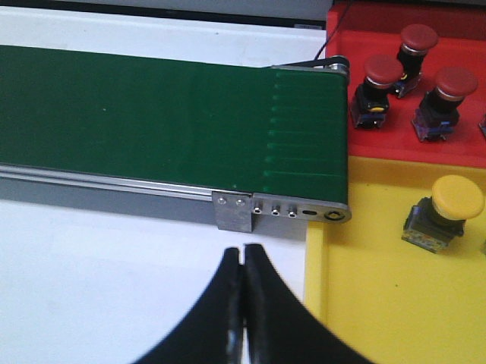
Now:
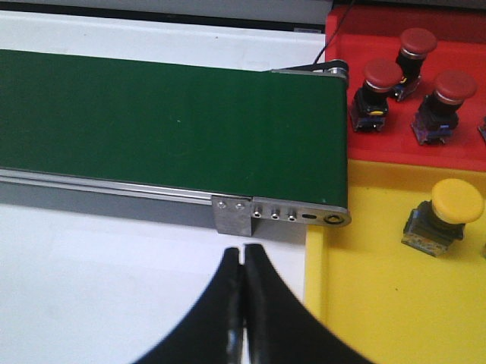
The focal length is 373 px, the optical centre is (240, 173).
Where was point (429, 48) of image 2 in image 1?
[430, 45]
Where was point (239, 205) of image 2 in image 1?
[239, 201]
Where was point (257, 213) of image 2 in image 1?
[257, 209]
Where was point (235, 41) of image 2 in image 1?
[235, 37]
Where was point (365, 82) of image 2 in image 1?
[366, 78]
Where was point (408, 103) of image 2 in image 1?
[408, 100]
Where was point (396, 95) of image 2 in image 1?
[397, 91]
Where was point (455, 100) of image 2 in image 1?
[456, 96]
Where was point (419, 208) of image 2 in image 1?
[419, 204]
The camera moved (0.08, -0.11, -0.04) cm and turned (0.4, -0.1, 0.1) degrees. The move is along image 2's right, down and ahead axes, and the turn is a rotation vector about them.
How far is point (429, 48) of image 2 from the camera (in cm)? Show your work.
Match in image 1: (430, 45)
Lens distortion: small
Corrected for the turn = (430, 45) rotated by (-0.4, 0.1, -0.1) degrees = (430, 47)
Shift in x = 430 - 429 = 1 px, too small to triangulate
Estimated depth ≈ 39.1 cm
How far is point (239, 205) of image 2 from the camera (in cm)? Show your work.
Match in image 1: (239, 201)
Lens distortion: small
Corrected for the turn = (239, 201) rotated by (-0.4, 0.1, -0.1) degrees = (240, 204)
Shift in x = 240 - 239 = 1 px, too small to triangulate
Estimated depth ≈ 31.1 cm
